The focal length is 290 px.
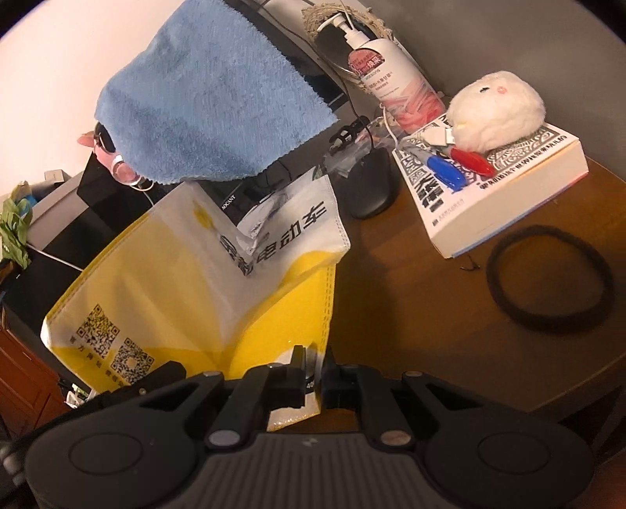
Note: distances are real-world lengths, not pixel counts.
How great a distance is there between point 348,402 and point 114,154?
58.6 cm

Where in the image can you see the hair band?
(548, 278)

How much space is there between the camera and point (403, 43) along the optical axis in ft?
1.079

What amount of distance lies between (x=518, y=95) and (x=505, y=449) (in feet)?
0.600

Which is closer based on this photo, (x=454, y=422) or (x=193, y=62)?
(x=454, y=422)

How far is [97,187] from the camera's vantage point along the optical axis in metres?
0.531

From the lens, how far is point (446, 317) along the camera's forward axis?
0.485ft

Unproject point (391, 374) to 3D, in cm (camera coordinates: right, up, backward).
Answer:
(4.4, -4.9, -15.2)

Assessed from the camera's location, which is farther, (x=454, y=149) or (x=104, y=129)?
(x=104, y=129)

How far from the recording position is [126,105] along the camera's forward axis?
1.258ft

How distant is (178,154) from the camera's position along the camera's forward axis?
0.459m

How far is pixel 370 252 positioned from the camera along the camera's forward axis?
246 mm

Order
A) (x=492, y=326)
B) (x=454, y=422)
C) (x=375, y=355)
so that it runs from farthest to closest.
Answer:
(x=375, y=355) > (x=492, y=326) > (x=454, y=422)

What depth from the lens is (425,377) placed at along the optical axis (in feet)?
0.274

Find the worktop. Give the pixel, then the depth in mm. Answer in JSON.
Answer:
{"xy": [430, 313], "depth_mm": 158}

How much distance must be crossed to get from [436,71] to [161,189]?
549 millimetres

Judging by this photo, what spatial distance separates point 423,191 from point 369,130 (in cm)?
27.0

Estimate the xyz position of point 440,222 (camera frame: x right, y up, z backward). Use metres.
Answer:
(0.078, 0.038, -0.161)

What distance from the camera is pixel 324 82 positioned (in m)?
0.386
